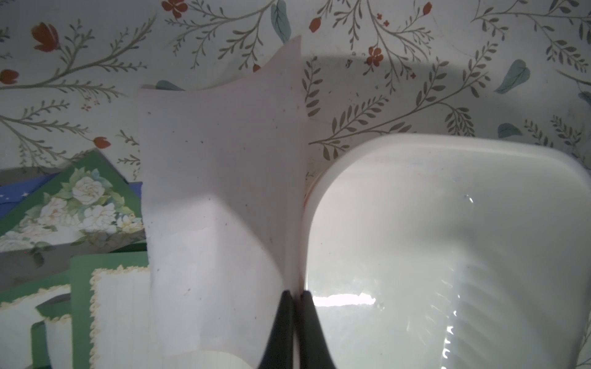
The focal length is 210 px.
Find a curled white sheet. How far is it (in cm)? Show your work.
Location: (222, 139)
Opposite edges: (221, 85), (231, 353)
Span in the image = √((231 - 221)² + (353 - 85)²) = 268 px
Physical span ≈ 17.5 cm
Depth = focal length × physical span / span in the image = 210 × 17.5 / 268 = 13.7 cm
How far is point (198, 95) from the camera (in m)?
0.141
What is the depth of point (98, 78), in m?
0.134
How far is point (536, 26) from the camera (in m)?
0.161
